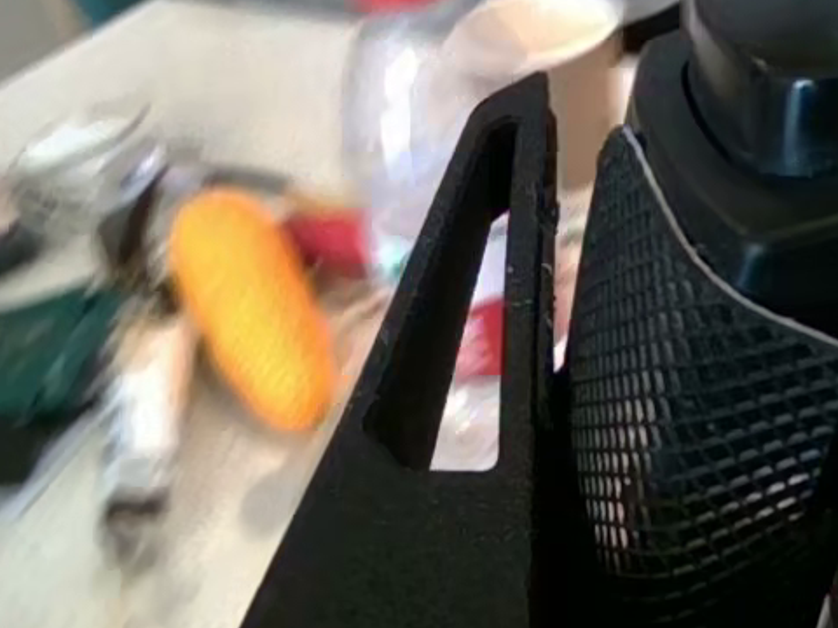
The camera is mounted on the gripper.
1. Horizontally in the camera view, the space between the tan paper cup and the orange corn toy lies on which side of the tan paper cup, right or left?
left
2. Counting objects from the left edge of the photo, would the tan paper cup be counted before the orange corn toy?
no
